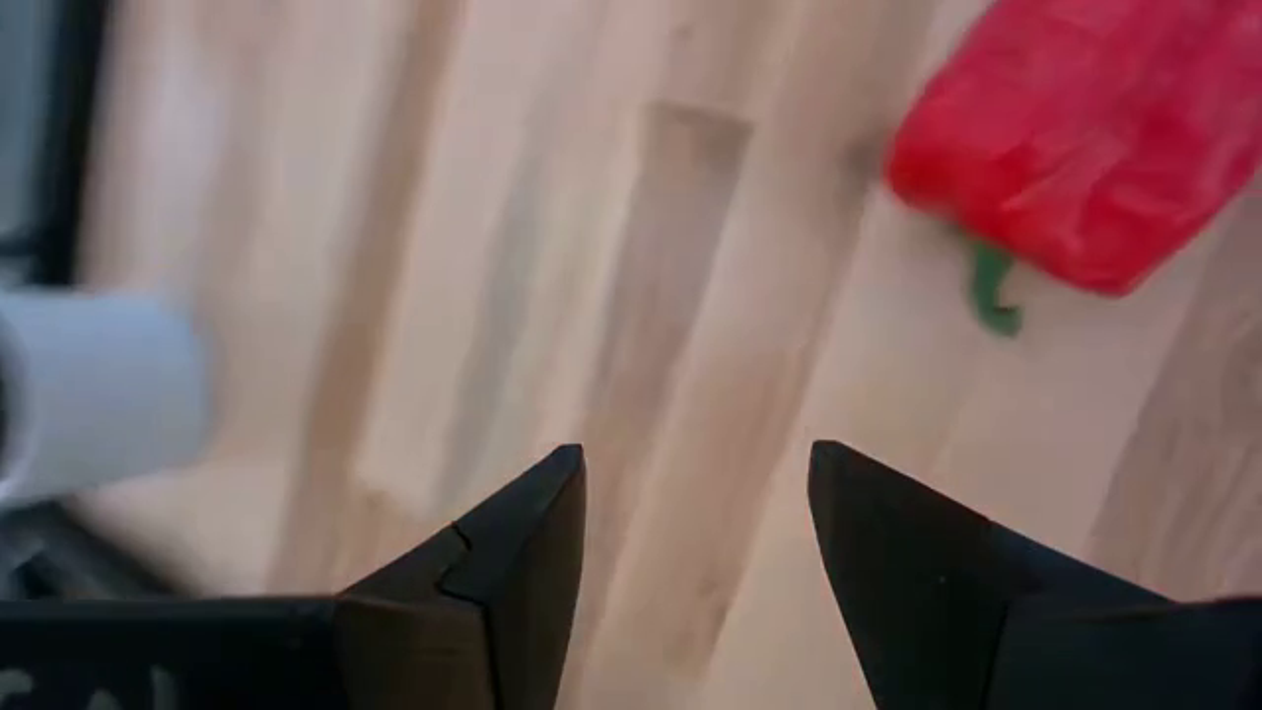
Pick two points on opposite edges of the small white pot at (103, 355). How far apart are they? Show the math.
Actual size ≈ 9.0 cm
Edge pixels: (104, 296), (104, 482)
Size in the image = 482 - 296 = 186 px
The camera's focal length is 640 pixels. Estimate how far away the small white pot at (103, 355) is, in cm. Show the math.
Distance from the camera = focal length * actual size / size in the image = 640 * 9.0 / 186 = 31.0 cm
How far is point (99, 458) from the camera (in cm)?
29.3
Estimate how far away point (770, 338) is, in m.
0.216
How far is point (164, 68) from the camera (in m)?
0.329
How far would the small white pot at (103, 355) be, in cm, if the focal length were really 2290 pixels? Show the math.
Distance from the camera = focal length * actual size / size in the image = 2290 * 9.0 / 186 = 110.8 cm
